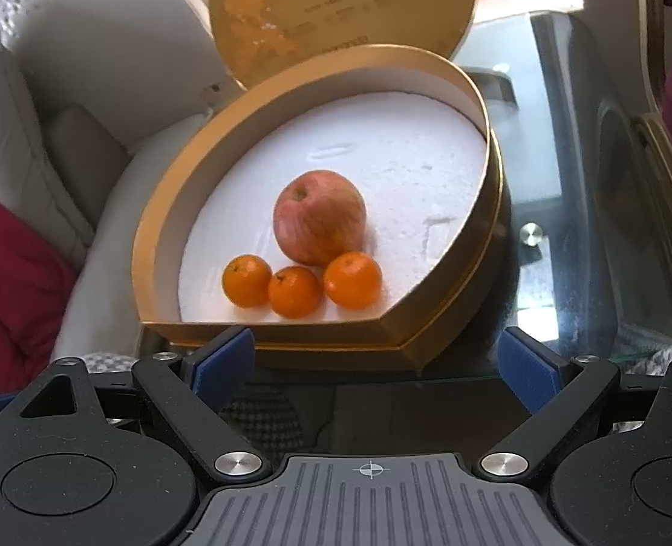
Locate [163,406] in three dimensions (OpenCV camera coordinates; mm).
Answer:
(-33, 25, 79)

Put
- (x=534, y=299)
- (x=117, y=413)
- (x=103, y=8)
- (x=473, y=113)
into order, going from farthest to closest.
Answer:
(x=103, y=8)
(x=473, y=113)
(x=534, y=299)
(x=117, y=413)

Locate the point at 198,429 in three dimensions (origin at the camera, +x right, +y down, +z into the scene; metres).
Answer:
(-0.024, 0.027, 0.073)

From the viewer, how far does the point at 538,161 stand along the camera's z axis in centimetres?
38.9

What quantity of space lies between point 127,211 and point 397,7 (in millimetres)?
475

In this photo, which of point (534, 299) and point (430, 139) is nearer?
point (534, 299)

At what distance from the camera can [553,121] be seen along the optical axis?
405 millimetres

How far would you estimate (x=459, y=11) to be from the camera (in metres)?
0.434

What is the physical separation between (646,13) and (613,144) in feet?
0.558

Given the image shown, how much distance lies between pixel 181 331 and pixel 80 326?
0.952 ft

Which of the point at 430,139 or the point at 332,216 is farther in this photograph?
the point at 430,139

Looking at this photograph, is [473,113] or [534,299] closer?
[534,299]

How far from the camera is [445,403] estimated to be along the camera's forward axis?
682 millimetres

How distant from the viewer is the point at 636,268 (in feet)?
0.983

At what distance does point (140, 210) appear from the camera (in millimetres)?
615

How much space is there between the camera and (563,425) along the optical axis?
0.067 m

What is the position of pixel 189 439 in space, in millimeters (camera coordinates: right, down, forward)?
(-25, 28, 69)

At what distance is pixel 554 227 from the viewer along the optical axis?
1.141 ft

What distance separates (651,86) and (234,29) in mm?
529

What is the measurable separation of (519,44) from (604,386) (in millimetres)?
545

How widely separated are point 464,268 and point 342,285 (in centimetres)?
9.4

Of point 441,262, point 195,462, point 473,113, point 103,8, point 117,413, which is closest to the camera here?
point 195,462

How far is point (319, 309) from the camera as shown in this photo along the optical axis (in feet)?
1.230
